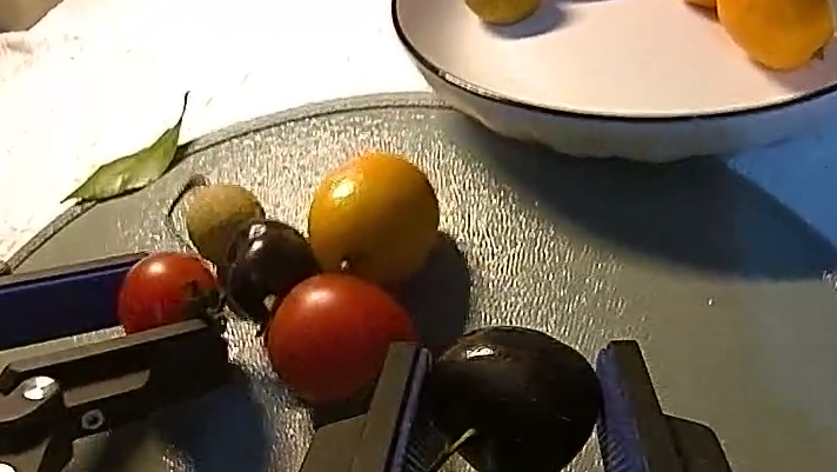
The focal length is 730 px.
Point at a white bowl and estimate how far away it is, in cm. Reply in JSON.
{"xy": [615, 68], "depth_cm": 22.6}
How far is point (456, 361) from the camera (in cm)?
11.5
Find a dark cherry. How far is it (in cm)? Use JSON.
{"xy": [517, 387], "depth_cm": 11.0}
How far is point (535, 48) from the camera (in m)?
0.242
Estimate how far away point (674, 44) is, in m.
0.231
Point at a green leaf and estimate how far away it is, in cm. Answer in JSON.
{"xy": [139, 170], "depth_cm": 24.4}
